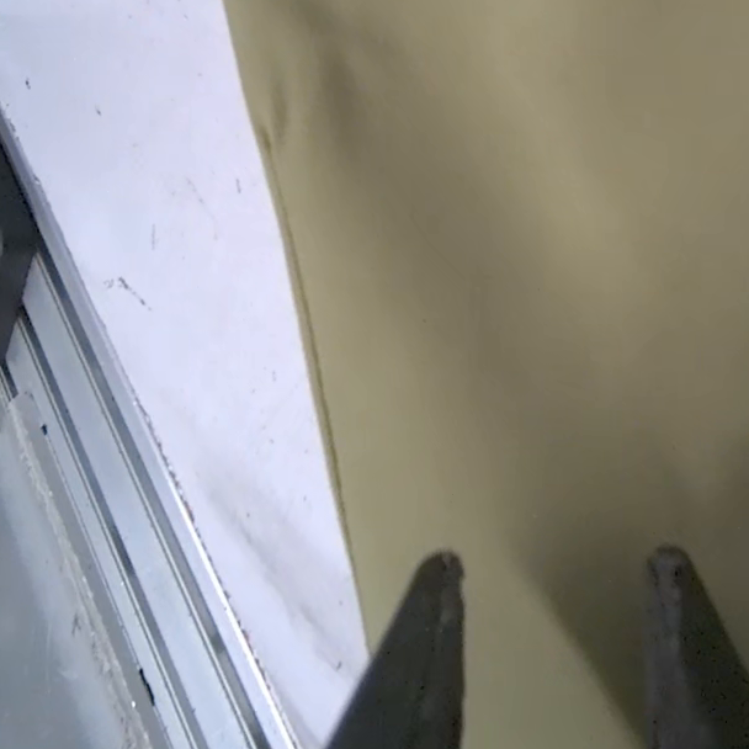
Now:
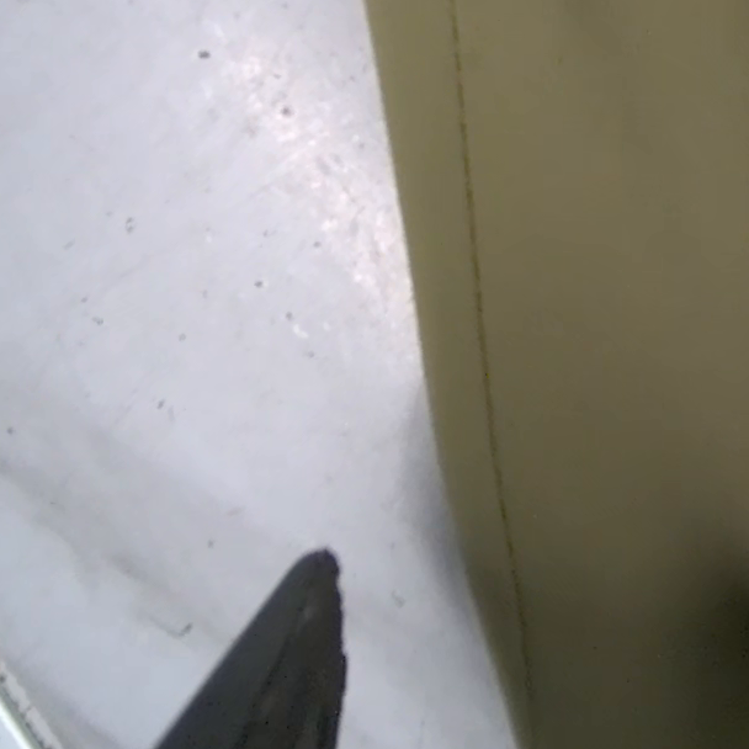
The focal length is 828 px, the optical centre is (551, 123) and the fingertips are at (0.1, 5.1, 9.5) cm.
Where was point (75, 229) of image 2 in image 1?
[254, 381]
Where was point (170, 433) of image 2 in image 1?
[310, 518]
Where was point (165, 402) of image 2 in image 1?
[306, 496]
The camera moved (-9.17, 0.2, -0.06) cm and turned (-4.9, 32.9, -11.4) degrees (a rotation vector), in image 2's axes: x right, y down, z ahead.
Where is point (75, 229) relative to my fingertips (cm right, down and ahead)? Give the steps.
Match in image 1: (254, 381)
Lens distortion: small
Without the rotation = (254, 381) rotated by (4.9, -32.9, 11.4) degrees = (-587, 264)
Shift in x = -587 - 75 = -662 px
Pixels from centre = -587 - 551 = -1138 px
Depth = (focal length * move right - pixels from centre * move ahead) / shift = (828 * (-9.17) - (-1138) * (-0.06)) / (-662) = (-7592.76 - 68.28) / (-662) = -7661.04 / (-662) = 11.6 cm
Right of the camera = (x - centre x) * depth / focal length = (75 - 551) * 11.6 / 828 = -6.7 cm
Down from the camera = (y - centre y) * depth / focal length = (229 - 123) * 11.6 / 828 = 1.5 cm
From the fingertips = (right, down, depth) - fingertips = (-6.7, 1.5, 11.6) - (0.1, 5.1, 9.5) = (-6.8, -3.6, 2.1) cm
Between the fingers? no
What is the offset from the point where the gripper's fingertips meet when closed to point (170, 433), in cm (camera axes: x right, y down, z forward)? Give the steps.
Match in image 1: (310, 518)
Lens distortion: small
Without the rotation = (310, 518) rotated by (4.9, -32.9, 11.4) degrees = (-494, 463)
Shift in x = -494 - 170 = -664 px
Pixels from centre = -494 - 551 = -1045 px
Depth = (focal length * move right - pixels from centre * move ahead) / shift = (828 * (-9.17) - (-1045) * (-0.06)) / (-664) = (-7592.76 - 62.7) / (-664) = -7655.46 / (-664) = 11.5 cm
Right of the camera: about -5.3 cm
Down from the camera: about 4.0 cm
From the fingertips = (right, down, depth) - fingertips = (-5.3, 4.0, 11.5) - (0.1, 5.1, 9.5) = (-5.4, -1.1, 2.0) cm
Between the fingers? no
